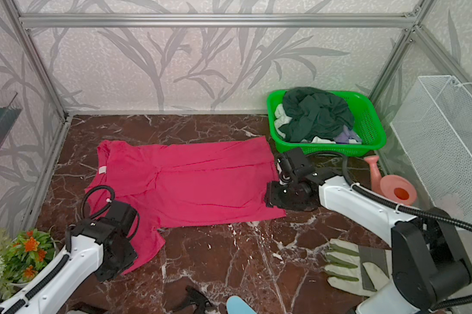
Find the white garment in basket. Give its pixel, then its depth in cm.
(282, 118), 118.6 cm
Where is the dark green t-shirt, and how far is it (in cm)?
(314, 112), 106.5 cm
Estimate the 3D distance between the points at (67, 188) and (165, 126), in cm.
40.5
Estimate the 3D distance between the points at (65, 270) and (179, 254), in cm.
42.3
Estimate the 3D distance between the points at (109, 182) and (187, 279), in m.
0.40
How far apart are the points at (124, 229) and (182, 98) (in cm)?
64.8
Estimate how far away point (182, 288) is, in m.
0.83
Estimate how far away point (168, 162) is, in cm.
110.1
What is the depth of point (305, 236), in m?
0.93
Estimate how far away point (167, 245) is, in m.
0.90
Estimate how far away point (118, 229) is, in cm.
64.0
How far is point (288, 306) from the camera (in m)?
0.80
